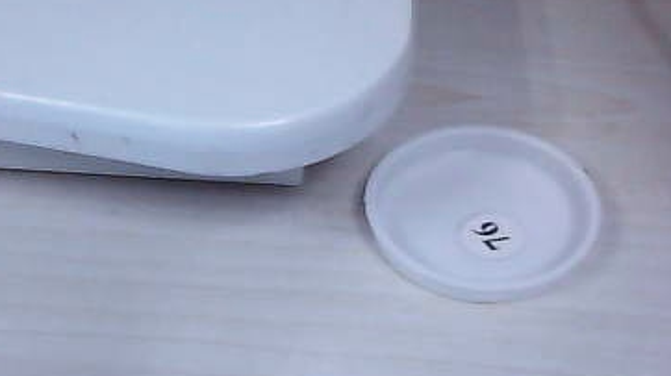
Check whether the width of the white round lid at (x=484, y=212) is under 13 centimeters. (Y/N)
Y
